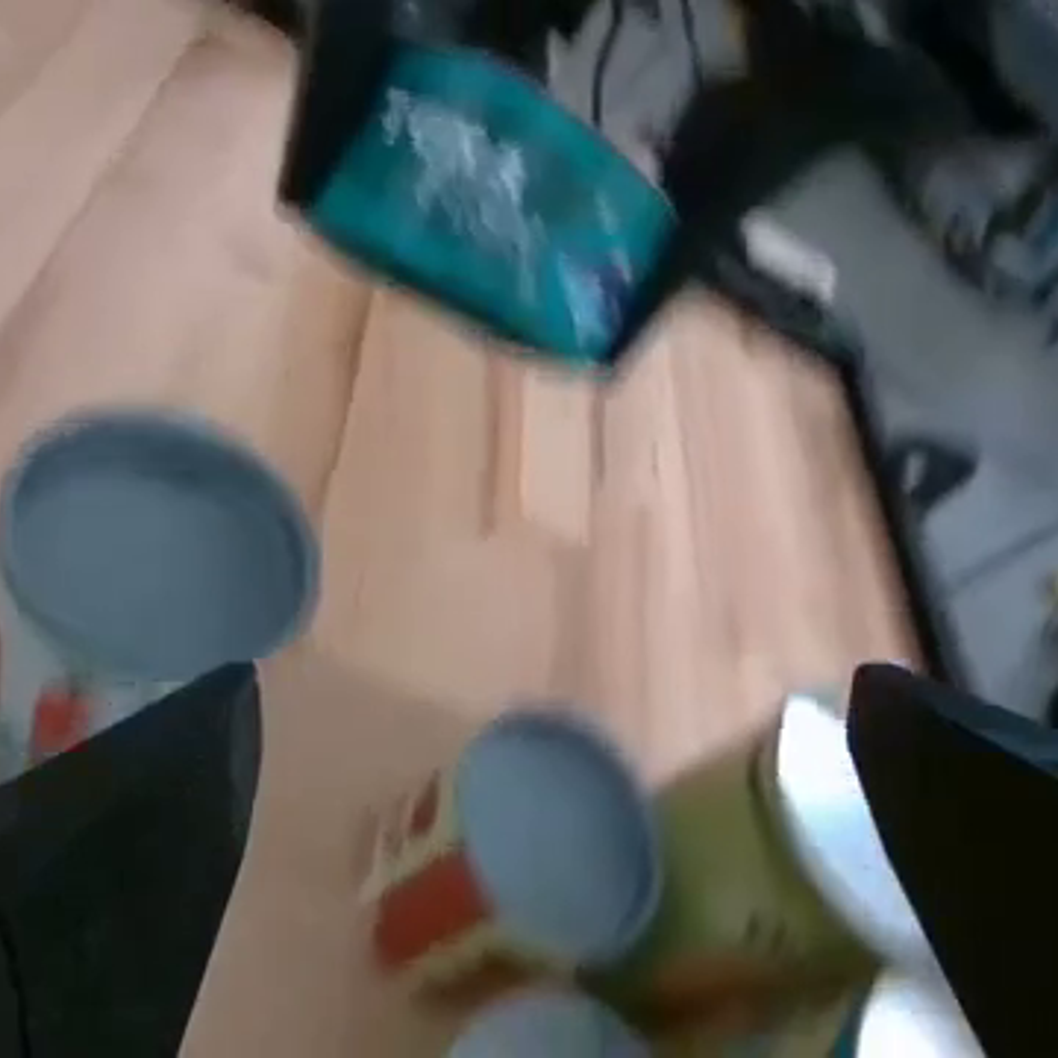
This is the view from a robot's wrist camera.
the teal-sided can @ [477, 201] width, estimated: 3.5 cm
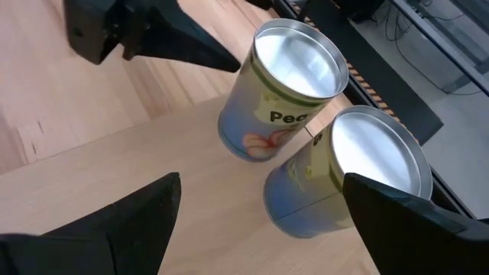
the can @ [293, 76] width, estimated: 5.9 cm
